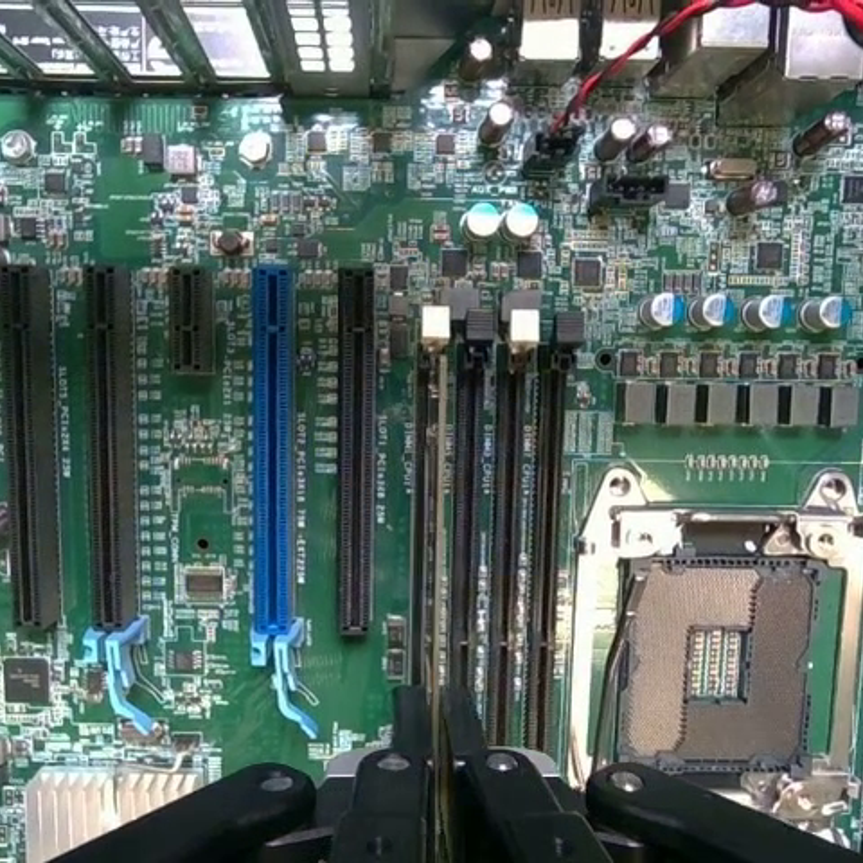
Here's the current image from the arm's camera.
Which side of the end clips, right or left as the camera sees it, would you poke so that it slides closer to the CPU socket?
left

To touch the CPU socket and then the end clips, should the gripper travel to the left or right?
left

